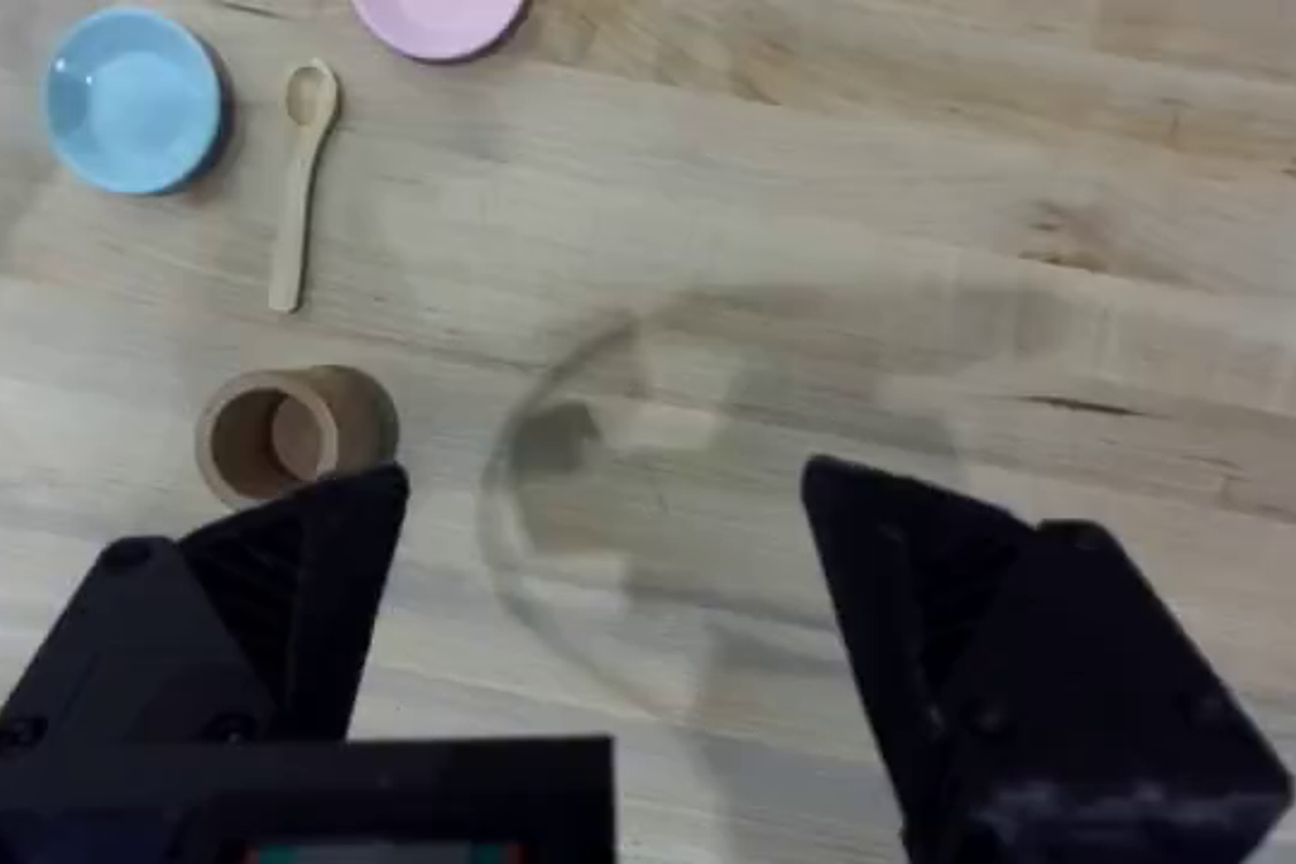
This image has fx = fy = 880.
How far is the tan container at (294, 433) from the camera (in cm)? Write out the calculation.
Actual span ≈ 8.3 cm
Edge pixels: (197, 456), (387, 395)
Apparent span = √((387 − 197)² + (456 − 395)²) = 200 px
Distance = focal length × actual span / apparent span = 880 × 8.3 / 200 = 36.5 cm
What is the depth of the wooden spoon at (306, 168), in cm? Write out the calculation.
Actual span ≈ 11.1 cm
Edge pixels: (295, 311), (315, 58)
Apparent span = √((315 − 295)² + (311 − 58)²) = 254 px
Distance = focal length × actual span / apparent span = 880 × 11.1 / 254 = 38.5 cm
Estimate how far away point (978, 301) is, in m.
0.383
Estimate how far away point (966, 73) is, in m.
0.375
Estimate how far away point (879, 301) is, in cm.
38.4
